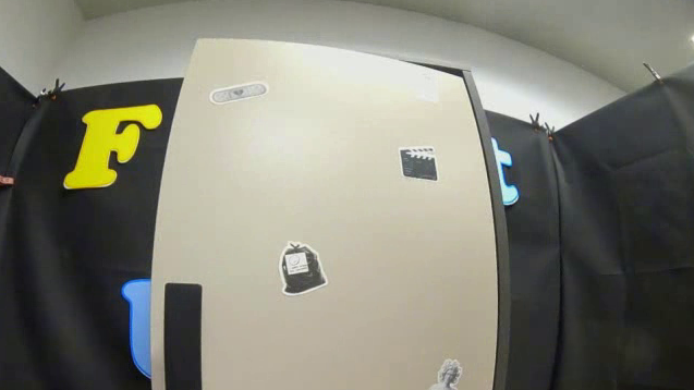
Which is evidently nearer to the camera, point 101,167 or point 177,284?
point 177,284

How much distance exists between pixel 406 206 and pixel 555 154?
1.052 meters

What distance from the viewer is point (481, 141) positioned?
0.421m

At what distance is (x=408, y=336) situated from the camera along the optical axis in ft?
1.069

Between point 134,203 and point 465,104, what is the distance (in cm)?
80.0

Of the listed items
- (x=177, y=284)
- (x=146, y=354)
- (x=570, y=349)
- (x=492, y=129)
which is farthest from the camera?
(x=492, y=129)

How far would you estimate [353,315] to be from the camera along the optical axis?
1.082 ft

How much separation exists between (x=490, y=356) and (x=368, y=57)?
0.458 metres

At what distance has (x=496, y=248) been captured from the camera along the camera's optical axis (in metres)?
0.367

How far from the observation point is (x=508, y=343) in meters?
0.327

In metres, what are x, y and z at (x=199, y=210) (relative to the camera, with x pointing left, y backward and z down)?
(0.155, -0.346, 0.014)

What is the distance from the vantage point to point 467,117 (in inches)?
17.11

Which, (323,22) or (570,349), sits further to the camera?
(323,22)

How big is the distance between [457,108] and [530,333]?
75.6 centimetres

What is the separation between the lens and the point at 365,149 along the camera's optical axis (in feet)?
1.320

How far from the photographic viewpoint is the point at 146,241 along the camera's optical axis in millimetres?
754

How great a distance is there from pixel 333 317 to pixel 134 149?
84.2 centimetres

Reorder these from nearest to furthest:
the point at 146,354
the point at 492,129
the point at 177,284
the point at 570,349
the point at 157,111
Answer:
the point at 177,284, the point at 146,354, the point at 570,349, the point at 157,111, the point at 492,129

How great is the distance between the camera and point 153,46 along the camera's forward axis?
105.6 cm

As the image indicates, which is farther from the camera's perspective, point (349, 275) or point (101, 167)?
point (101, 167)

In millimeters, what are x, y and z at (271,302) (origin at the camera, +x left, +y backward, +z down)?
(74, -323, 119)

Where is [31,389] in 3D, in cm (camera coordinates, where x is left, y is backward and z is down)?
(85.1, -49.7, 53.5)

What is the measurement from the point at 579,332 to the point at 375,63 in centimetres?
94.5
